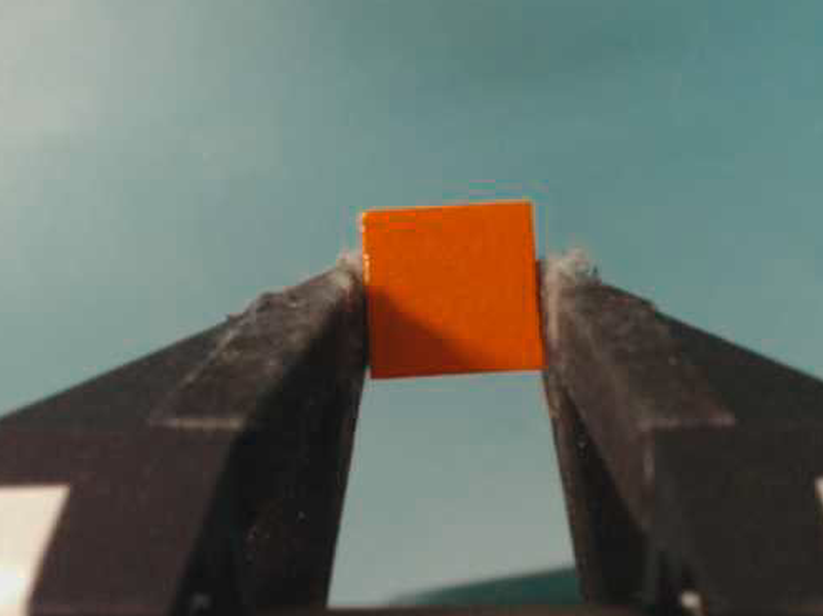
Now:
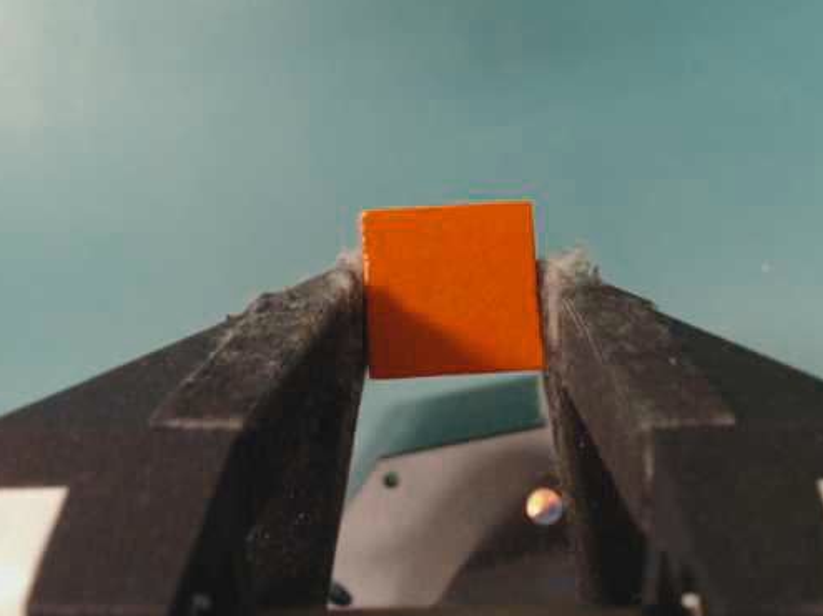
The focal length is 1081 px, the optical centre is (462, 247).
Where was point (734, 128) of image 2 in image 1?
[758, 322]
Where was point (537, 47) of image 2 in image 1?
[556, 228]
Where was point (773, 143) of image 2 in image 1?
[799, 339]
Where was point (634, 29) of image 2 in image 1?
[657, 213]
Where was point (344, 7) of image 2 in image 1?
[355, 177]
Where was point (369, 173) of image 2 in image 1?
hidden
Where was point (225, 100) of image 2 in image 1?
[226, 270]
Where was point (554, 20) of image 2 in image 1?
[574, 200]
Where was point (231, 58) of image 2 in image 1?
[235, 227]
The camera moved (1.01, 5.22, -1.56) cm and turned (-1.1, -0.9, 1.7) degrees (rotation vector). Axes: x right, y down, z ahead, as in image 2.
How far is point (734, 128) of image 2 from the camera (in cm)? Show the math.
In image 1: (758, 322)
Lens distortion: small
Corrected for the turn = (758, 322) rotated by (1.1, 0.9, -1.7) degrees = (778, 292)
Disparity in y = 292 − 128 = 164 px
Pixels from centre = 292 − 247 = 45 px
Depth = (focal length × move down − pixels from centre × move ahead) / disparity = (1081 × 5.22 − 45 × (-1.56)) / 164 = (5642.82 − (-70.2)) / 164 = 5713.02 / 164 = 34.8 cm
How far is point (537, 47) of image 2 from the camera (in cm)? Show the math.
In image 1: (556, 228)
Lens distortion: small
Corrected for the turn = (556, 228) rotated by (1.1, 0.9, -1.7) degrees = (572, 204)
Disparity in y = 204 − 47 = 157 px
Pixels from centre = 204 − 247 = -43 px
Depth = (focal length × move down − pixels from centre × move ahead) / disparity = (1081 × 5.22 − (-43) × (-1.56)) / 157 = (5642.82 − 67.08) / 157 = 5575.74 / 157 = 35.5 cm
